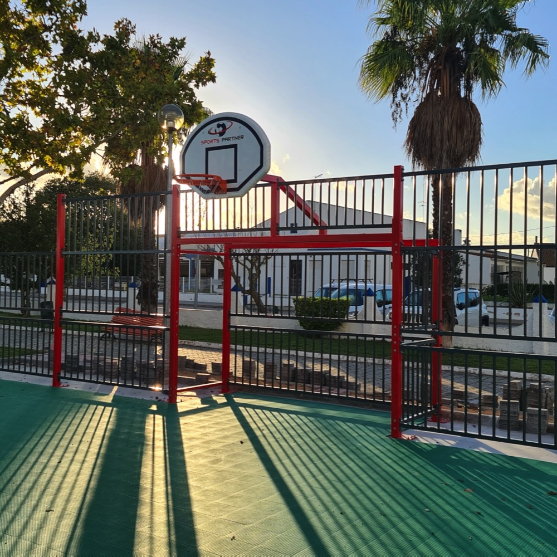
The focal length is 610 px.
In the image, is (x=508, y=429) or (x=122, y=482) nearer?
(x=122, y=482)

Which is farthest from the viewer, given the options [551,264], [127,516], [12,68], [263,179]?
[551,264]

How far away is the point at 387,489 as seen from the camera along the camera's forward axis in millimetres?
5234

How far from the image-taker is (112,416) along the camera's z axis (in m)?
8.09

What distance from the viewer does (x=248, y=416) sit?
8125 mm

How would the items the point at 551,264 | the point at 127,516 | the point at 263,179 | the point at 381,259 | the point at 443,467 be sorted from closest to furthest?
the point at 127,516 → the point at 443,467 → the point at 263,179 → the point at 381,259 → the point at 551,264

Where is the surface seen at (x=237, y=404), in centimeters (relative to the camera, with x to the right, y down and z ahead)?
(-62, 187, 900)

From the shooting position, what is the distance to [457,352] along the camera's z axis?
6.66 m

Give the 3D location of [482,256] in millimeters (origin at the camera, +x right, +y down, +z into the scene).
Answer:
(2142, -231, 6375)

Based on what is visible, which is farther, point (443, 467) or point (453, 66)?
point (453, 66)

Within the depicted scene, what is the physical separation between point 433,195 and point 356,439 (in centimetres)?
890

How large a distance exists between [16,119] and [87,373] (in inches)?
258

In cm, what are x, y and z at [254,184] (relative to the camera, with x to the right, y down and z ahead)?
(-35, -136, 876)

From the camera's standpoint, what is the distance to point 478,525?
14.6 ft

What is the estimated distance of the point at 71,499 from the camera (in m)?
4.88

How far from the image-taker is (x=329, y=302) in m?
8.84

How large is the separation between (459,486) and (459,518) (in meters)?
0.78

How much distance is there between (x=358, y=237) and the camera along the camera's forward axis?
25.1ft

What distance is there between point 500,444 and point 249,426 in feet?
9.70

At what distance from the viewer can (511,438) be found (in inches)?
258

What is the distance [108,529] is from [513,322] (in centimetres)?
1975

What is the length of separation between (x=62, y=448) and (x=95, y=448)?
1.15ft

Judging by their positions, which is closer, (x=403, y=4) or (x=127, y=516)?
(x=127, y=516)
